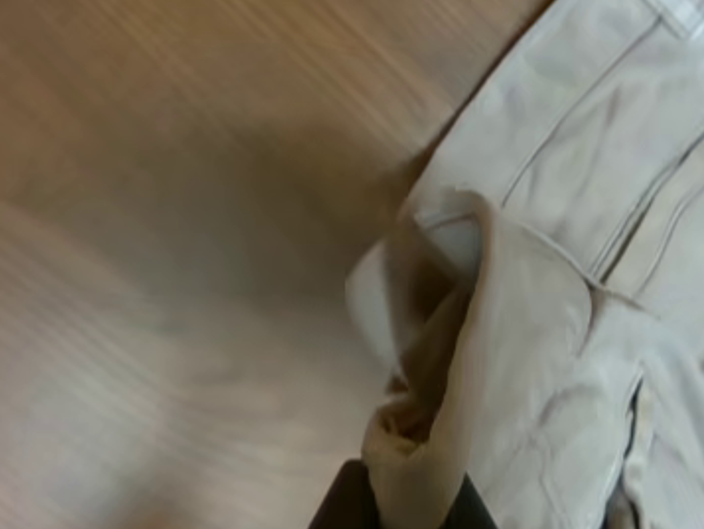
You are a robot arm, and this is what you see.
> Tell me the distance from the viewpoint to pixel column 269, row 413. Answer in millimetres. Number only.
322
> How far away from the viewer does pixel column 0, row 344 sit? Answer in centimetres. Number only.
31.4
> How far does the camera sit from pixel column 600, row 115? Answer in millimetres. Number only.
289
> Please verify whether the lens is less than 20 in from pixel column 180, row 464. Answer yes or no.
Yes
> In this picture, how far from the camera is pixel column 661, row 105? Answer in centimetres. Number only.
28.8
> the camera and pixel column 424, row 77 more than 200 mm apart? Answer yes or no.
Yes
